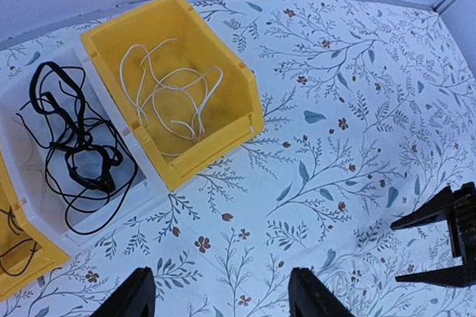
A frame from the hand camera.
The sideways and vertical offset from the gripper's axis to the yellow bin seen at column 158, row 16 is 0.072m to the left and 0.100m up.
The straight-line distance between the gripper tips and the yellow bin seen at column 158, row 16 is 0.275m.
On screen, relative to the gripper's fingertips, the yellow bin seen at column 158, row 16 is higher.
